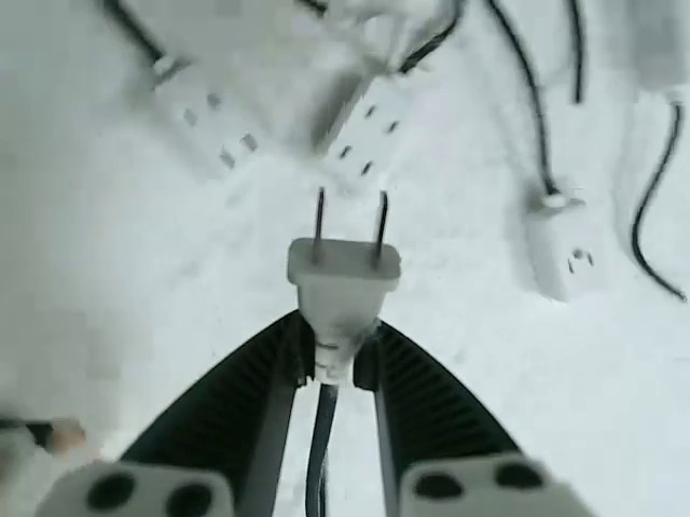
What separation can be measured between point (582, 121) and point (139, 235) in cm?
24.3

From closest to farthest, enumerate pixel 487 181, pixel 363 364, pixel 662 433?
pixel 363 364 < pixel 487 181 < pixel 662 433

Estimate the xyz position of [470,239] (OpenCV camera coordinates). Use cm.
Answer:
(7.2, -0.7, 26.8)

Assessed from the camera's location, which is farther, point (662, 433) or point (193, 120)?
point (662, 433)

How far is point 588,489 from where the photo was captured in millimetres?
322

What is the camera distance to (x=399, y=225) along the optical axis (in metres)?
0.255

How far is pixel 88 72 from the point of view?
20.7 cm

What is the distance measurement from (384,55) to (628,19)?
0.450 feet

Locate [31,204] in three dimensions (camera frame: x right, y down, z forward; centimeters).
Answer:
(-13.0, -2.1, 20.7)

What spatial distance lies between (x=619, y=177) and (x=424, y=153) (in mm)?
126

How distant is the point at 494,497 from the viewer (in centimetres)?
7.3

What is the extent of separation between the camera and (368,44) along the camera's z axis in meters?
0.237

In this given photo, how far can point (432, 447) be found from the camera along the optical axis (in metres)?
0.087

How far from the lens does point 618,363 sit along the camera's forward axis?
1.023 feet

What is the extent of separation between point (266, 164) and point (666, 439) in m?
0.328

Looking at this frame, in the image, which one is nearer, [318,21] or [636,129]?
[318,21]

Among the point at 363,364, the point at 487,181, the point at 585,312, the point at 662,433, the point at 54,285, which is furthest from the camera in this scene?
the point at 662,433

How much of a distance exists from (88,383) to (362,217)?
0.493 ft

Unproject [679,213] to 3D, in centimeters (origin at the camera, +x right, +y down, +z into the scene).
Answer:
(21.3, -2.4, 30.8)

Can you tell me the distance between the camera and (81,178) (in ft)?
0.693

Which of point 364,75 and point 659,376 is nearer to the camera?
point 364,75

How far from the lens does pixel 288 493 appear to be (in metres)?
0.260

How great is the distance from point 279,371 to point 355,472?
188mm
